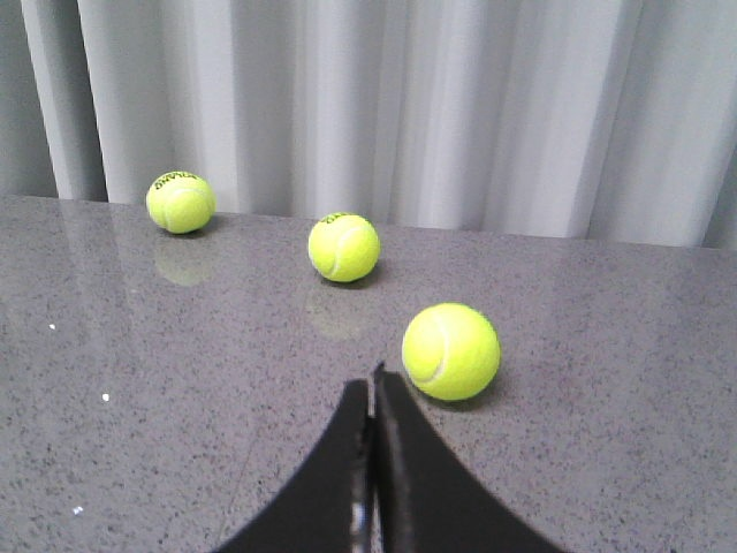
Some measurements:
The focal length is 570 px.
Estimate how far from the lens the tennis ball at column 451, row 350 is. Reply in plain English. From the lens, the tennis ball at column 451, row 350 is about 370 mm away.
Am I right that the tennis ball at column 451, row 350 is wider than 44 mm? Yes.
